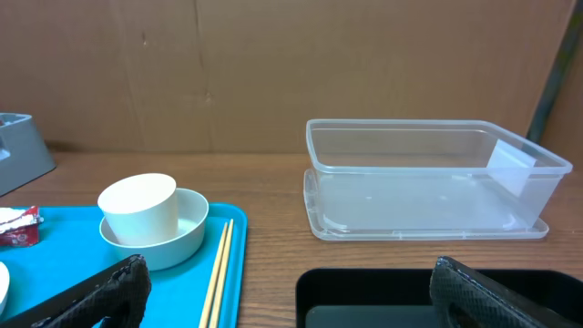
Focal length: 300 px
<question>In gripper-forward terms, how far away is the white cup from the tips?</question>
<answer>19.4 cm</answer>
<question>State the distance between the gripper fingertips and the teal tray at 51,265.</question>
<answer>37.7 cm</answer>
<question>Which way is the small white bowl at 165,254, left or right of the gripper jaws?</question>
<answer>Left</answer>
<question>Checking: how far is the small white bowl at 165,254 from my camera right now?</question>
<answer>32.0 cm</answer>
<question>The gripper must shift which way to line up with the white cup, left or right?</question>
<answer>Left</answer>
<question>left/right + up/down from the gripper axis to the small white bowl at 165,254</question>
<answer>Left: 13.6 cm, then down: 15.3 cm</answer>
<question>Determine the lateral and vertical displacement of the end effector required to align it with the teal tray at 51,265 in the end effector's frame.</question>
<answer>Left: 27.6 cm, then down: 17.8 cm</answer>
